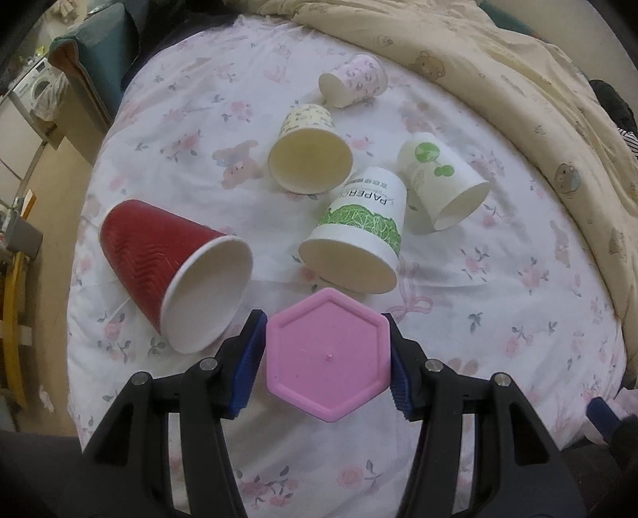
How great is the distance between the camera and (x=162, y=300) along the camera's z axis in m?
0.103

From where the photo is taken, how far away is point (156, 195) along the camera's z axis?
207 mm

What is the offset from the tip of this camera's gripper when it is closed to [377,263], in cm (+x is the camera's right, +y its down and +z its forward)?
(3.4, -3.0, 1.4)

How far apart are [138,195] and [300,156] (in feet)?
0.582

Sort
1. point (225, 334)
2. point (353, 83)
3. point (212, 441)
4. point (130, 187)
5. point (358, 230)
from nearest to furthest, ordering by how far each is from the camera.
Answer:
1. point (212, 441)
2. point (358, 230)
3. point (225, 334)
4. point (130, 187)
5. point (353, 83)

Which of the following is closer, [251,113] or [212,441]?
[212,441]

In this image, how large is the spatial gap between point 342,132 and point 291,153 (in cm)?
10.8

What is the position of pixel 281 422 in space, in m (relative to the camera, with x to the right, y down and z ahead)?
(-0.030, 0.126, 0.152)

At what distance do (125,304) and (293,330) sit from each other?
0.183m

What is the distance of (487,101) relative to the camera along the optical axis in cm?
25.5

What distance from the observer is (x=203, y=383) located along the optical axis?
6.5 centimetres

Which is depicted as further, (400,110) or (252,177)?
(400,110)

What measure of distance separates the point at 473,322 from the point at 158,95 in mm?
501

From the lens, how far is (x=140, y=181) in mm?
208

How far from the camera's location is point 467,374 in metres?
0.174

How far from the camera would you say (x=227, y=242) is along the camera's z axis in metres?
0.134

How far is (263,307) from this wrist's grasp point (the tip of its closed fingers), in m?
0.070

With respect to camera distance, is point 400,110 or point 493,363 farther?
point 400,110

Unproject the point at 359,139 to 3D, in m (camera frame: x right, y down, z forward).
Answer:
(0.044, -0.133, 0.257)

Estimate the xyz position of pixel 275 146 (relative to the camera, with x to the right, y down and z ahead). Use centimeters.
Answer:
(-3.5, -8.5, 17.6)

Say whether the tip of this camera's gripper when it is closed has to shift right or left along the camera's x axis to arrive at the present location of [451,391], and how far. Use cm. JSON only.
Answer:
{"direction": "right", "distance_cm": 4.0}

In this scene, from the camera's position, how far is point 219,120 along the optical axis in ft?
0.811

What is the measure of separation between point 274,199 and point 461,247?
18.8 centimetres

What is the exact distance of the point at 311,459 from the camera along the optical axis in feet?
0.464

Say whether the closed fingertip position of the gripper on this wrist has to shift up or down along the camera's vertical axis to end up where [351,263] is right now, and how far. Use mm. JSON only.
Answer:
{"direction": "up", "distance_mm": 30}

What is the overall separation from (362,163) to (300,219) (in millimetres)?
94

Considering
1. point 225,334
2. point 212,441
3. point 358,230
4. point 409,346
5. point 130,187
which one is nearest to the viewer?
point 212,441
